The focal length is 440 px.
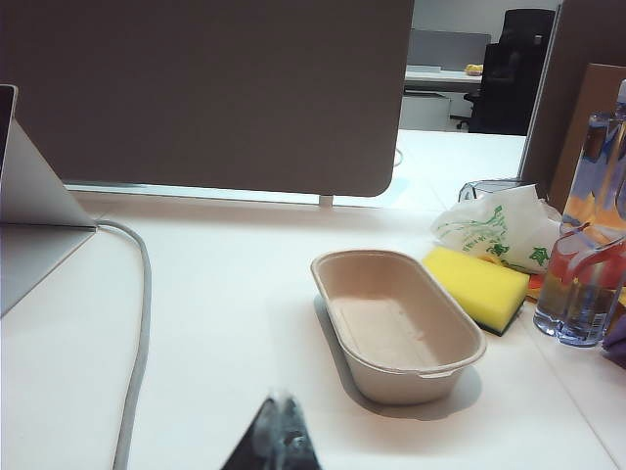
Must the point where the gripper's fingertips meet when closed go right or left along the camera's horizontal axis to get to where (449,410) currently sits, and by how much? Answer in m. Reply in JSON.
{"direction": "right", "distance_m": 0.106}

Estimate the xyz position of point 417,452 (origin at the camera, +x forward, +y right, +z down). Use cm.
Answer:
(29.6, 6.5, 14.5)

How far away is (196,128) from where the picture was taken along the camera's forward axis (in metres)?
0.667

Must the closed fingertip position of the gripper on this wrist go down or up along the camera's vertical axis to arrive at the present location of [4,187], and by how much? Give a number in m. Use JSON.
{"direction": "up", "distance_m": 0.089}

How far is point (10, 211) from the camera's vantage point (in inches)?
21.95

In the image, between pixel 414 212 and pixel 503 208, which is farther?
pixel 414 212

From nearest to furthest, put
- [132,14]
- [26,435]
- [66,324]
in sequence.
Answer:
[26,435], [66,324], [132,14]

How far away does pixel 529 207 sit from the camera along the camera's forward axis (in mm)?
474

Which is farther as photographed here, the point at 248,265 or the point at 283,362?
the point at 248,265

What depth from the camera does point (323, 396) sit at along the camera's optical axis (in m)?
0.339

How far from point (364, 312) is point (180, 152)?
1.333ft

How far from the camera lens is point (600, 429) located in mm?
321

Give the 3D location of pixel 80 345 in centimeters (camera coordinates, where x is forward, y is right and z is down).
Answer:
(38.1, -20.3, 9.5)

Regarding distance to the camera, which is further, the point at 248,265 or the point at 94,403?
the point at 248,265

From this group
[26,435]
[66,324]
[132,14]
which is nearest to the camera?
[26,435]

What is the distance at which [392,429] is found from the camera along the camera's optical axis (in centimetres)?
31.3

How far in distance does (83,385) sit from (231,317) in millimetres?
134

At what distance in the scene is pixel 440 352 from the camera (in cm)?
37.3

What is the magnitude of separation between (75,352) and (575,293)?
1.430ft

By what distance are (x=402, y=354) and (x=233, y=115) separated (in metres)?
0.436

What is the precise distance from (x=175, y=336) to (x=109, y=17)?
18.26 inches

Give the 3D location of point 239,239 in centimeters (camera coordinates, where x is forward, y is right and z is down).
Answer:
(59.2, -10.6, 0.8)

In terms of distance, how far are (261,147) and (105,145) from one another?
24.0 centimetres

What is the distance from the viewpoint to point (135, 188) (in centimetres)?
74.7

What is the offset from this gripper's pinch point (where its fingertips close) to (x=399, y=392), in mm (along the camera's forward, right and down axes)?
(220, 66, 75)

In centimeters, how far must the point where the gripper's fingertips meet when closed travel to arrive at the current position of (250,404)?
25.2

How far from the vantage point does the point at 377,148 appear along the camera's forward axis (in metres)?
0.671
